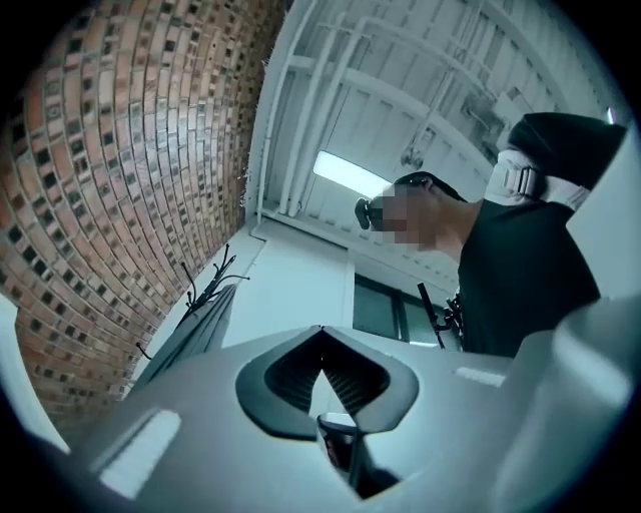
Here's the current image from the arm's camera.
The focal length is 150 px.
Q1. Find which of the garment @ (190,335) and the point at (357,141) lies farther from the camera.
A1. point at (357,141)

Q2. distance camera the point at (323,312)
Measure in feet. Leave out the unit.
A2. 4.2

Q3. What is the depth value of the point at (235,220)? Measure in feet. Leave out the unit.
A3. 4.6

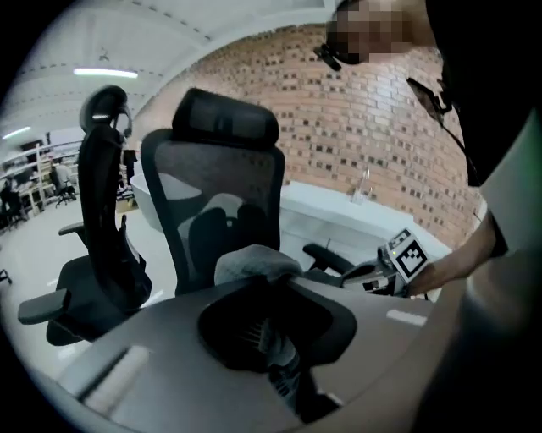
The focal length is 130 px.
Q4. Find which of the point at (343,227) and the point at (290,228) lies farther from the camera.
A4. point at (290,228)

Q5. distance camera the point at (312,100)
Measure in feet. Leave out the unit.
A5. 2.5

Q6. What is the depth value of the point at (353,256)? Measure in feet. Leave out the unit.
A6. 1.8

